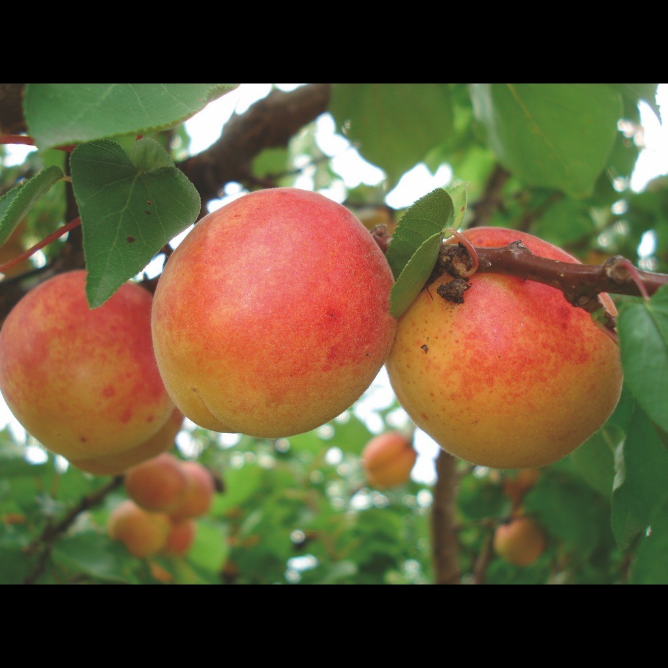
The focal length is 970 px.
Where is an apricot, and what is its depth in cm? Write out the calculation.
Location: (273, 314)
Edge pixels: (196, 422), (346, 210)
Apparent size = √((346 − 196)² + (422 − 210)²) = 260 px
Physical size ≈ 5.1 cm
Distance from the camera = focal length × physical size / apparent size = 970 × 5.1 / 260 = 19.0 cm
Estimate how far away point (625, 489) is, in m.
0.195
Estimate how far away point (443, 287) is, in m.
0.196
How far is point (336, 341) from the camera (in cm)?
18.9
